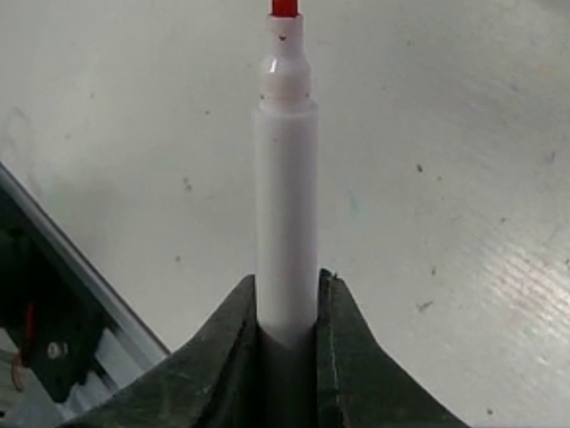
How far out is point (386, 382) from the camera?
0.297ft

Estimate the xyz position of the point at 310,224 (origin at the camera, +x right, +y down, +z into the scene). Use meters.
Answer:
(0.004, 0.001, 0.111)

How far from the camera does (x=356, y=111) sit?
339 millimetres

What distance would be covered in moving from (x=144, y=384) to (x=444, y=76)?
0.795ft

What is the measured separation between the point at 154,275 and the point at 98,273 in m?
0.061

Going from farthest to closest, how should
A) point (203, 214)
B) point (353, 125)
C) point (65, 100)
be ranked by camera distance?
1. point (65, 100)
2. point (203, 214)
3. point (353, 125)

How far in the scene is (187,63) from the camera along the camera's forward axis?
42.7 centimetres

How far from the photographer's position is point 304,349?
103 mm

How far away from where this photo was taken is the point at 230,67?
40.2 centimetres

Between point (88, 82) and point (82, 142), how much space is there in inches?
1.54

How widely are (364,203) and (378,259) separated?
1.01 inches

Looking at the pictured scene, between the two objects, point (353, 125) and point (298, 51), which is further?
point (353, 125)

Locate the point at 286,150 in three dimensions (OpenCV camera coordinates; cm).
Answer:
(0.0, -0.9, 10.5)

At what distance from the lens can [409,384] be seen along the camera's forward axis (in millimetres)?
90

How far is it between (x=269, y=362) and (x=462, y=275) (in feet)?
0.670

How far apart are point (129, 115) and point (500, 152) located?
0.829ft

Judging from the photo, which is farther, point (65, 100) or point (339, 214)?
point (65, 100)

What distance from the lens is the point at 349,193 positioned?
0.339 m

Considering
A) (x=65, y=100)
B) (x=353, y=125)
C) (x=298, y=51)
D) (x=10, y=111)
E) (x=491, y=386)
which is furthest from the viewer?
(x=10, y=111)

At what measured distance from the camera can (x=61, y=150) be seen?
0.519 metres

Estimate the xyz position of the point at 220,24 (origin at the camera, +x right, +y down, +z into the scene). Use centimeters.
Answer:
(-3.4, -10.2, 41.0)

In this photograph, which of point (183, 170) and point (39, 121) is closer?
point (183, 170)

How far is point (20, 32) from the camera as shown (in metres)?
0.572
